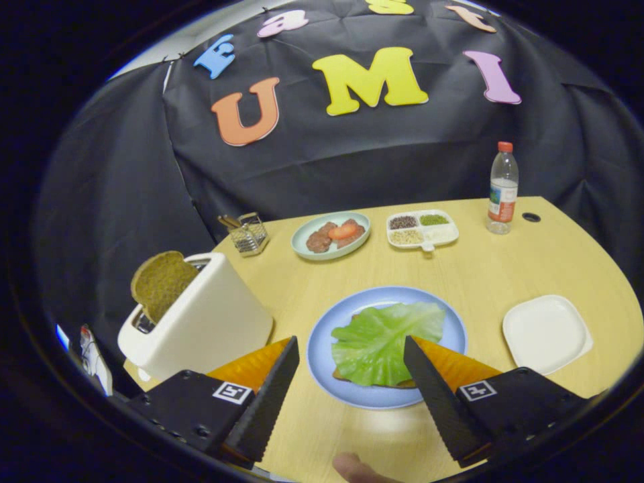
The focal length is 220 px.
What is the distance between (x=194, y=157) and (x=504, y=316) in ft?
3.83

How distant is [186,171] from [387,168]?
887mm

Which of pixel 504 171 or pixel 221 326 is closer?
pixel 221 326

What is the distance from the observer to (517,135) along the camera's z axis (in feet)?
1.38

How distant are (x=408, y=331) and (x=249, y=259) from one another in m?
0.48

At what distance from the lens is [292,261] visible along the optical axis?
0.50 metres

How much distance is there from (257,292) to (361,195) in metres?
0.52

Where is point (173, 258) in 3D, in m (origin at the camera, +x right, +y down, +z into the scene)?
(-0.189, 0.022, 0.221)

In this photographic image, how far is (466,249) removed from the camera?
35.5 cm

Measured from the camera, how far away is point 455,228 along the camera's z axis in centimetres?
40.0

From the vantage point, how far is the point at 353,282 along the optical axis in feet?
1.24

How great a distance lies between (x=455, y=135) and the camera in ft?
1.74

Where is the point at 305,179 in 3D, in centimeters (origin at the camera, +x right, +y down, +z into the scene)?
(-6.6, -26.1, 76.7)

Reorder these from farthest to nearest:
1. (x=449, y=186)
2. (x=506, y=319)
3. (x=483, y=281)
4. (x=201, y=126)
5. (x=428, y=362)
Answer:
(x=201, y=126)
(x=449, y=186)
(x=483, y=281)
(x=506, y=319)
(x=428, y=362)

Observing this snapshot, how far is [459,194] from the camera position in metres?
0.64

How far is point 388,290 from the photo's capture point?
11.85 inches

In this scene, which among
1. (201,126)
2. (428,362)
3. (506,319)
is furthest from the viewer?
(201,126)

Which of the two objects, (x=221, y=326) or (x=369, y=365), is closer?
(x=369, y=365)

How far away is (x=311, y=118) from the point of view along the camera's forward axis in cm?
64.3

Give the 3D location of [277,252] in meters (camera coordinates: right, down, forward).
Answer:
(-0.120, 0.033, 0.569)

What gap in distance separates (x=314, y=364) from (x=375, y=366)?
75 mm

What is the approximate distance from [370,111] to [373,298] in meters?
0.66

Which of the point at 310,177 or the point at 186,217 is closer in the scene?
the point at 310,177
